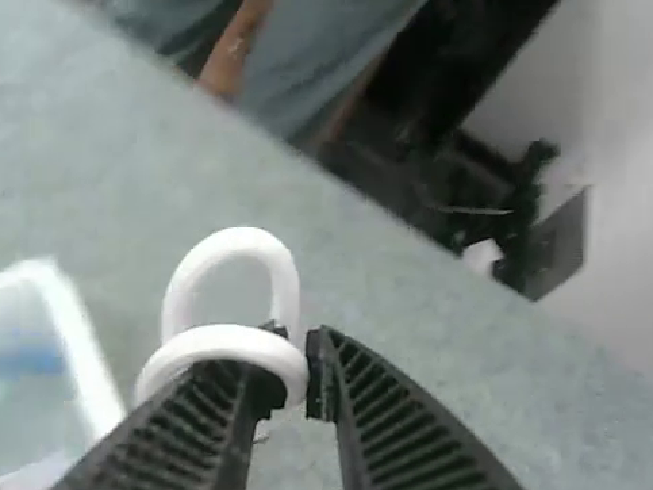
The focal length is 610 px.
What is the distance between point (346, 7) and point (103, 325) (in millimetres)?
548

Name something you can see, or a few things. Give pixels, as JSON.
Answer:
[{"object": "white zip pull ring", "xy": [235, 249]}]

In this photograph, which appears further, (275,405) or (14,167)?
(14,167)

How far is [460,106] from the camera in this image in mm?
1678

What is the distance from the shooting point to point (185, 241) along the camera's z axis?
449 mm

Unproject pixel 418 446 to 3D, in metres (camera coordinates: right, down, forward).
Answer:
(0.015, 0.032, 0.097)

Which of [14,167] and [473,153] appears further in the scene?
[473,153]

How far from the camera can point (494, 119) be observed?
1.729 m

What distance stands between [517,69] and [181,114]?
51.41 inches

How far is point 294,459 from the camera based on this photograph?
389mm

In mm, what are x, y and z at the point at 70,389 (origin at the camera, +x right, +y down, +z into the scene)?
(-150, 85, 365)

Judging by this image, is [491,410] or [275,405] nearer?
[275,405]

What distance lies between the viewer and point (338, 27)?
2.637ft

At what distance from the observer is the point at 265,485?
1.230 feet

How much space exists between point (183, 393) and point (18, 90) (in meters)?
0.436

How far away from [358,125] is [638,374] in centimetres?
128.2

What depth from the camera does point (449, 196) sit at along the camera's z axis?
1709 mm

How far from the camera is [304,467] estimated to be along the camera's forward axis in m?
0.389
